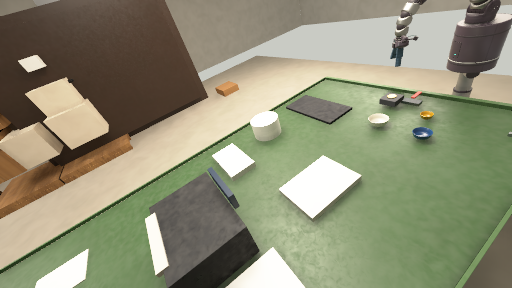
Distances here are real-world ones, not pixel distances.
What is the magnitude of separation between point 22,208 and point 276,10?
1061.4cm

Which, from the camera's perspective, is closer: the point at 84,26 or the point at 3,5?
the point at 84,26

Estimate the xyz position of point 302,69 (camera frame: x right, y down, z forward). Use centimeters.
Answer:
(123.3, -197.5, 547.4)

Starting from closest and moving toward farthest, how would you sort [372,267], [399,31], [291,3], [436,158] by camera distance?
[372,267] → [436,158] → [399,31] → [291,3]

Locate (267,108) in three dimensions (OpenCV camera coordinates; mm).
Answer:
(237, -733, 4262)

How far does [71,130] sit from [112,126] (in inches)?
32.53

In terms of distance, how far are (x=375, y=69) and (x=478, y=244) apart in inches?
166.43

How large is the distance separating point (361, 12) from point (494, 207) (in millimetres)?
9167

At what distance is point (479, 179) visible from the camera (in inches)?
42.46

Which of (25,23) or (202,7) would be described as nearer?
(25,23)

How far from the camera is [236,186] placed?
5.050ft

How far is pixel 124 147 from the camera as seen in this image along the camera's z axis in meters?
4.447

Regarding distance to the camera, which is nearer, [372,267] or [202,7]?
[372,267]

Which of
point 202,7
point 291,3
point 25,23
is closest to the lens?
point 25,23

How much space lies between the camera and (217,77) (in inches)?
283.38

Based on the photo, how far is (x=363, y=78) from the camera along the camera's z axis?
4.116 m

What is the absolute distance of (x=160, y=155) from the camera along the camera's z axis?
3971 millimetres

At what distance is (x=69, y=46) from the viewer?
3857mm

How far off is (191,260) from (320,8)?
10.974 m

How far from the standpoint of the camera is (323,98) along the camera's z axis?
2.215m

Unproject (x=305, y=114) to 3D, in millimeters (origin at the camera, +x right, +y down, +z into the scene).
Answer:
(486, -290, 2027)

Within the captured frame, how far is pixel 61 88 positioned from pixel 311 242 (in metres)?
4.918

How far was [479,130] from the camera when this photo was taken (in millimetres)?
1322
